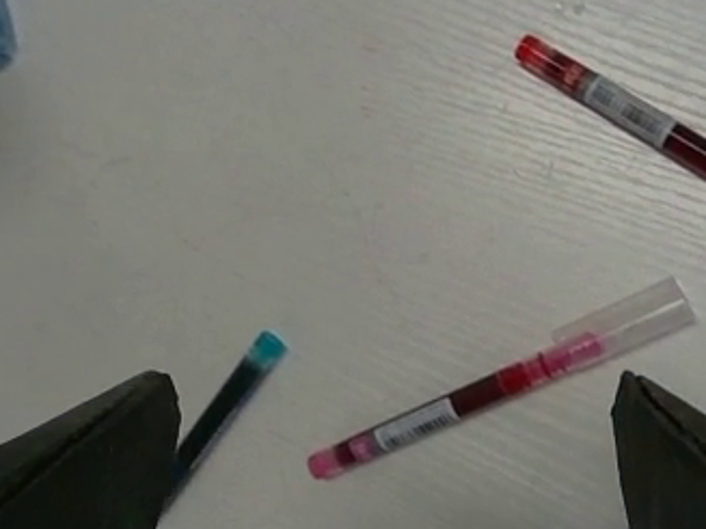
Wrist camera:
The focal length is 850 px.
Please tell me the depth of the point at (x=72, y=426) as seen from the camera. (Unit: cm) Round it. Format: JSON Answer: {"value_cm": 12}
the depth at the point at (x=238, y=363) (cm)? Round it. Format: JSON Answer: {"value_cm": 32}
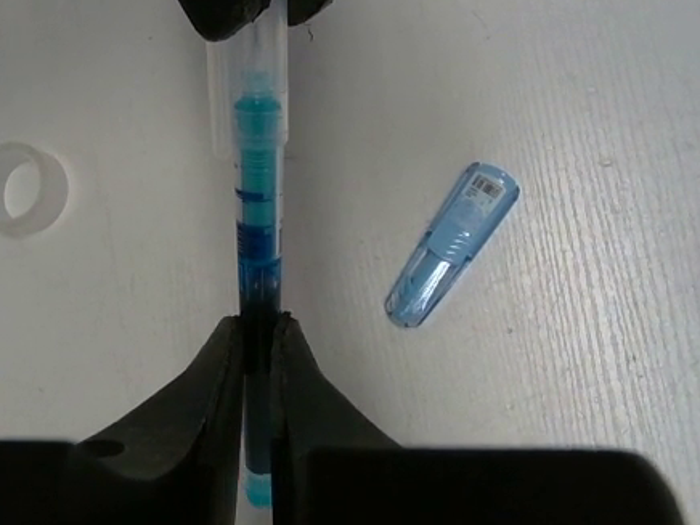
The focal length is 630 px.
Please tell me the depth of the point at (x=403, y=56) as seen from the camera. (Unit: cm) Round it. Format: JSON Answer: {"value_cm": 32}
the depth at the point at (x=212, y=211) (cm)? Round it. Format: JSON Answer: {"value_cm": 33}
